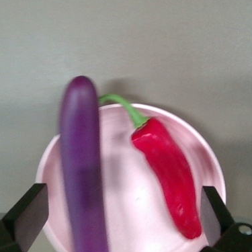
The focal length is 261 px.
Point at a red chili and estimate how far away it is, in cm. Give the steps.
Position in the image: (169, 174)
Opposite edges: (150, 166), (180, 148)
Span in pixels = √((180 − 150)² + (166 − 148)²) = 35 px
Physical span ≈ 3.3 cm
Distance = focal length × physical span ÷ span in pixels = 261 × 3.3 ÷ 35 = 24.6 cm
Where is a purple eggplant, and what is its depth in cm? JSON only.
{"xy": [83, 167], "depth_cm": 23.2}
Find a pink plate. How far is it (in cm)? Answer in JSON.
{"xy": [132, 207], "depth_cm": 29.3}
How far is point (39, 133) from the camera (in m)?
0.303
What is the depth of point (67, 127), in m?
0.226
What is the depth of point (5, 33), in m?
0.295
